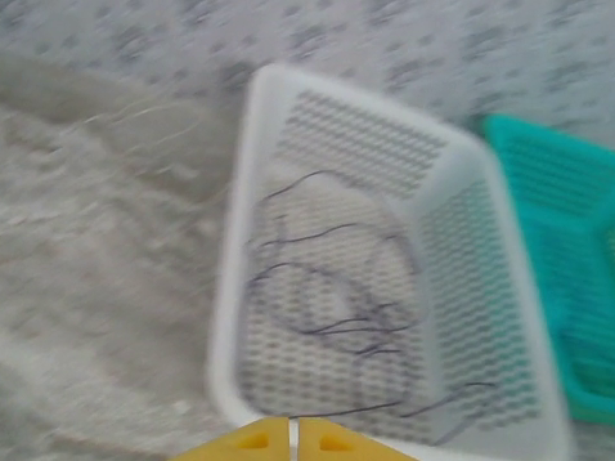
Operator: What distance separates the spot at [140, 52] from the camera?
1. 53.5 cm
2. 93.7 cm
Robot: 1.
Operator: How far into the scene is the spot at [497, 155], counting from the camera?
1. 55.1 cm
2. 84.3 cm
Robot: 1.
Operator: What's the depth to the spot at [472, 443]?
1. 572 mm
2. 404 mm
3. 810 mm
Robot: 2.
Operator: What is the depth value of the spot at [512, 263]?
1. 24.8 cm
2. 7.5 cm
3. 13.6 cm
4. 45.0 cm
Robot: 4.
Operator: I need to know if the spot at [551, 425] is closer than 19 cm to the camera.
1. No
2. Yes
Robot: 1.
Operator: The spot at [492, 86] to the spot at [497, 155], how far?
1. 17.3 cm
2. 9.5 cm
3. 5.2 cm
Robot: 2.
